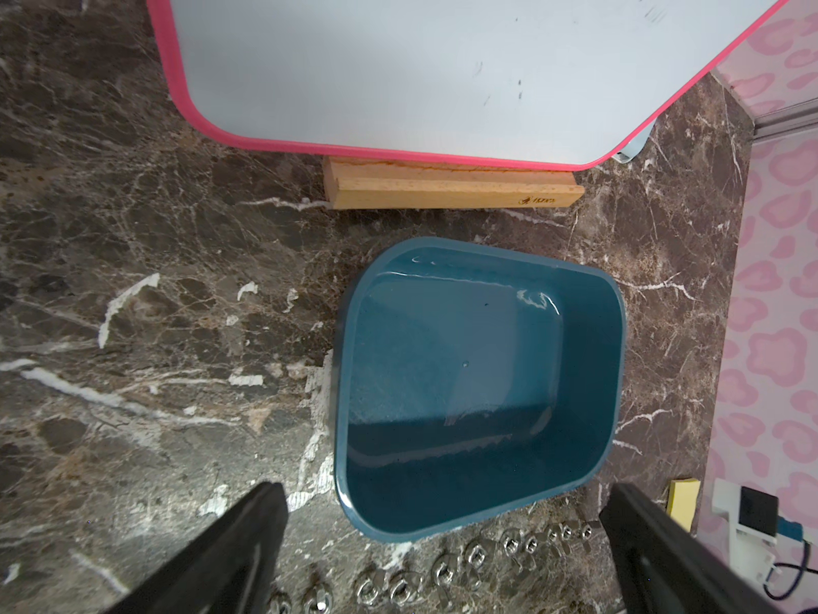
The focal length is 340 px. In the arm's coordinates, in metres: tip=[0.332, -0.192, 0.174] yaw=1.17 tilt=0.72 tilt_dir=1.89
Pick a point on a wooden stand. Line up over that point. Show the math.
Wooden stand: pixel (365, 184)
Where the gripper would land: (343, 410)
Gap right in the image ≈ 0.013 m
Gap up in the image ≈ 0.109 m
Image right, in the arm's axes = (cos(yaw), sin(yaw)) = (cos(1.17), sin(1.17)) = (0.390, 0.921)
Image up, in the arm's axes = (-sin(yaw), cos(yaw)) = (-0.921, 0.390)
Move = gap right * image right + gap up * image up = 0.013 * (0.390, 0.921) + 0.109 * (-0.921, 0.390) = (-0.095, 0.054) m
Goal = tip + move = (0.332, -0.192) + (-0.095, 0.054) = (0.237, -0.138) m
Length of the move = sqrt((-0.095)^2 + 0.054^2) = 0.109 m
Lined up before the move (within 0.02 m)? 0.109 >= 0.02, so no
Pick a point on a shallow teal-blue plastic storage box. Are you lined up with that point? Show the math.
Shallow teal-blue plastic storage box: pixel (481, 337)
Where the gripper would land: (343, 410)
Gap right in the image ≈ 0.137 m
Gap up in the image ≈ 0.021 m
Image right, in the arm's axes = (cos(yaw), sin(yaw)) = (cos(1.17), sin(1.17)) = (0.390, 0.921)
Image up, in the arm's axes = (-sin(yaw), cos(yaw)) = (-0.921, 0.390)
Move = gap right * image right + gap up * image up = 0.137 * (0.390, 0.921) + 0.021 * (-0.921, 0.390) = (0.034, 0.134) m
Goal = tip + move = (0.332, -0.192) + (0.034, 0.134) = (0.366, -0.058) m
Length of the move = sqrt(0.034^2 + 0.134^2) = 0.138 m
Lined up (within 0.02 m)? 0.138 >= 0.02, so no
